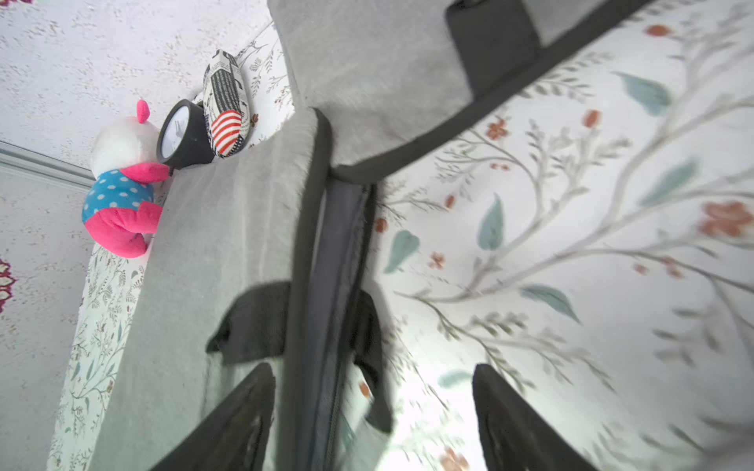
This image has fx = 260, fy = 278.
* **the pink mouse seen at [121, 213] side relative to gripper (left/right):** left
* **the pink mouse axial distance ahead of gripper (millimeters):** 252
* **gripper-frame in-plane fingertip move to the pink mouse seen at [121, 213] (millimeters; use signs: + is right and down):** -332, 45
